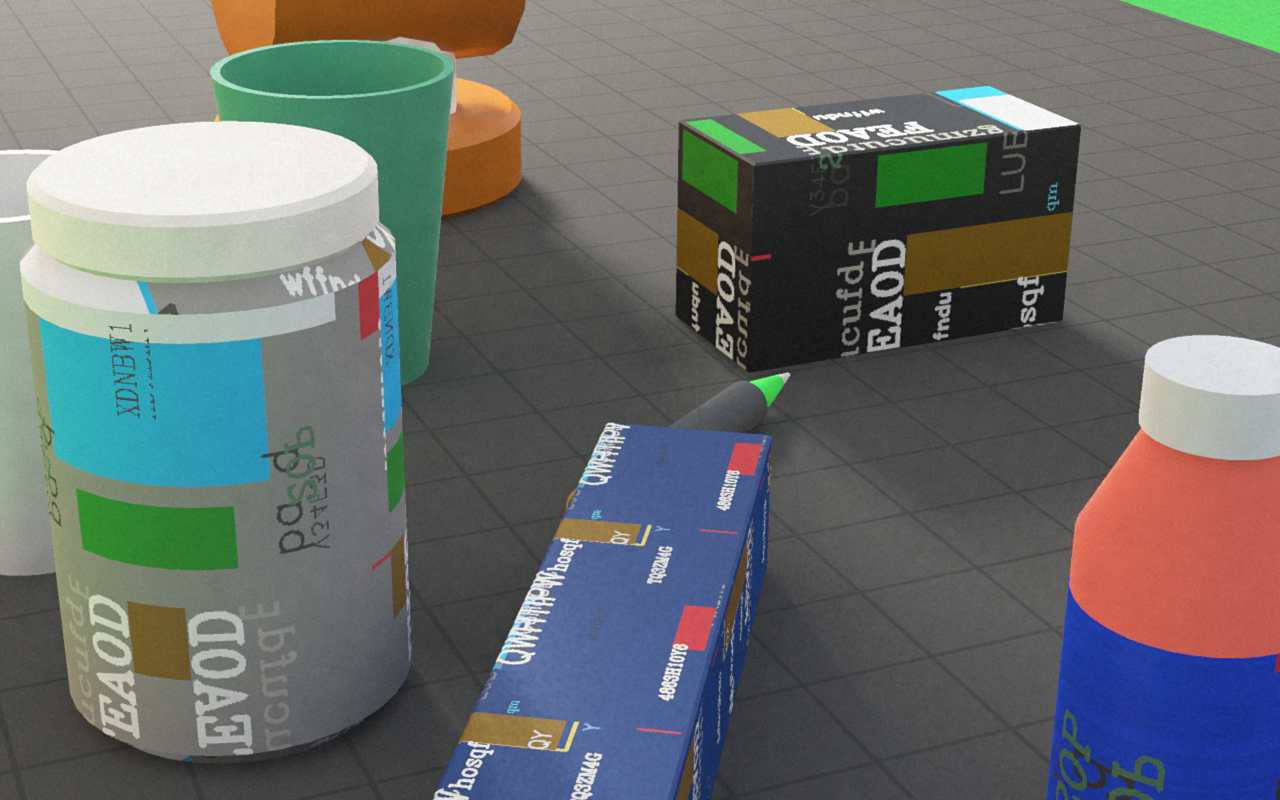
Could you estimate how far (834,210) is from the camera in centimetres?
68.6

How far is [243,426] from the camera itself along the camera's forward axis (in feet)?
1.428

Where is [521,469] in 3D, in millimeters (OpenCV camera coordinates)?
(-36, 21, 623)

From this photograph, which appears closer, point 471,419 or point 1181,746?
point 1181,746

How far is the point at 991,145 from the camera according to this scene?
70.3cm

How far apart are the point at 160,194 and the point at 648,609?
141mm

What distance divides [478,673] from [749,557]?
7.4 cm

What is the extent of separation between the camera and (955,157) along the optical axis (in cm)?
69.8

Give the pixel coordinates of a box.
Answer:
(872, 224)

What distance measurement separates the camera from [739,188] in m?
0.680

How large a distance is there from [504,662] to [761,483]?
0.116 metres

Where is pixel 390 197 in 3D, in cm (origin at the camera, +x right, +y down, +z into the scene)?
(-7.9, -6.4, 64.7)

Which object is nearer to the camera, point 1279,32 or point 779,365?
point 779,365

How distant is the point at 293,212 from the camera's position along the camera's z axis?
0.428 meters

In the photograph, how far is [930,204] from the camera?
701 millimetres

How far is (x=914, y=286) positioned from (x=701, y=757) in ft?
1.018

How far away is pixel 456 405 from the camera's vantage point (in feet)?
2.194

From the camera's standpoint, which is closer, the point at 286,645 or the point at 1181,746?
the point at 1181,746
